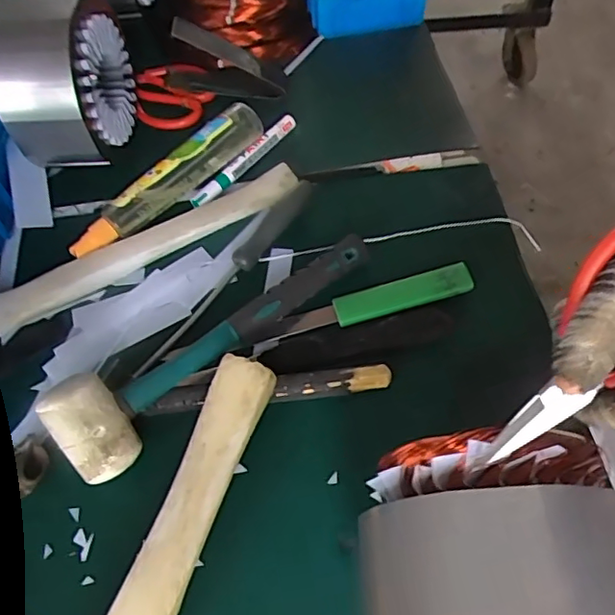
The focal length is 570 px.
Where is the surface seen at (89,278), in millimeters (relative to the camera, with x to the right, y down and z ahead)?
(-192, -26, 503)

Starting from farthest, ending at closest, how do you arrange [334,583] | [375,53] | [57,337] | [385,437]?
[375,53], [57,337], [385,437], [334,583]

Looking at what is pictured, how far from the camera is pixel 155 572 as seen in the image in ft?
1.169

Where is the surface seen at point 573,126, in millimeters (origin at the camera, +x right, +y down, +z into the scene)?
(691, -471, 1478)

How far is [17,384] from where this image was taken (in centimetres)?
46.7

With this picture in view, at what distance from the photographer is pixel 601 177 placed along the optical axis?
1371 mm

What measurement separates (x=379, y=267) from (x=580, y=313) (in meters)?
0.251

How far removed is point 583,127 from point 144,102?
4.147 ft

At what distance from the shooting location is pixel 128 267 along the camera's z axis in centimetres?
51.1

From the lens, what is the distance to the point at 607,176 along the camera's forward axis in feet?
4.490

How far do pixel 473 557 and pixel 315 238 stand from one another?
1.080 feet

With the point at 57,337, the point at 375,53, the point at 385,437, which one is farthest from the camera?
the point at 375,53

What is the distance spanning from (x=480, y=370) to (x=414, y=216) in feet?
0.573

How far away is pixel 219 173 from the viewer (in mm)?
551

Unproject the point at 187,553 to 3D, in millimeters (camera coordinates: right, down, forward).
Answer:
(-76, 157, 362)

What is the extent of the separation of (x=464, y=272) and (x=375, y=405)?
5.43 inches

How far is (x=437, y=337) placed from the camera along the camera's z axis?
1.519 feet

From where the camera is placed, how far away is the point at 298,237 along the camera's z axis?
52.3cm

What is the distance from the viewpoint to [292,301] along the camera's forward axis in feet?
1.556

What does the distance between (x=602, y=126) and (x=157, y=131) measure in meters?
1.292

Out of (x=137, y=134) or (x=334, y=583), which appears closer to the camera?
(x=334, y=583)

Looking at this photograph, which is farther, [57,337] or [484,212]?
[484,212]

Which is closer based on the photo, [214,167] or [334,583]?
[334,583]
